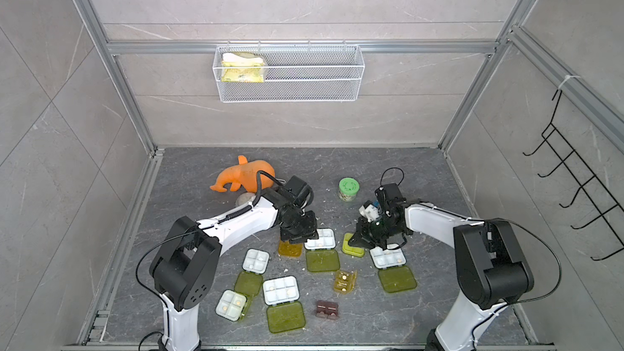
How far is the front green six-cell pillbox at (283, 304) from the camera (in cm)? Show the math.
Edge pixels: (267, 308), (299, 300)
Actual size: about 9.0 cm
Size in pixels = sqrt((299 - 267)^2 + (308 - 300)^2) = 33 px
Focal length: about 310 px
Depth = focal length * actual size / size in pixels = 310 * 9.0 / 33 = 84.5 cm
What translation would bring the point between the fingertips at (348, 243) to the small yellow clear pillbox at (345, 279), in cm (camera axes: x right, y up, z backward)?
-2.1, -9.4, 5.2
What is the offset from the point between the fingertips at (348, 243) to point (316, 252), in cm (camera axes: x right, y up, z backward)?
-9.8, -2.8, -0.2
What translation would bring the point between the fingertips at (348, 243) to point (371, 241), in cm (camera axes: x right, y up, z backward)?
4.5, 2.5, 9.0
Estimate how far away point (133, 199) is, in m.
1.134
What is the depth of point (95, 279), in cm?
91.9
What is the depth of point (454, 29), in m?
0.912
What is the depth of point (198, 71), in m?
1.011
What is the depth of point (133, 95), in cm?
107.6
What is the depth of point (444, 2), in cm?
85.5
